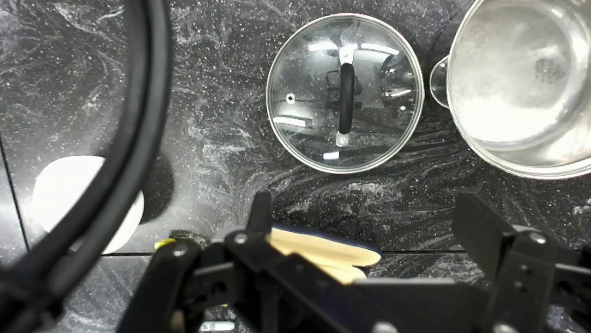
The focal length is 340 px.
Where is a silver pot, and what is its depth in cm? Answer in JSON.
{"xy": [511, 79], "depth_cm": 35.6}
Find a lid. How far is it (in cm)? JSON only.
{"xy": [345, 90], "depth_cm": 31.2}
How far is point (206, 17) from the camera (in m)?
0.368
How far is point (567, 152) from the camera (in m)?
0.350
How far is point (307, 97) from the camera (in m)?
0.378
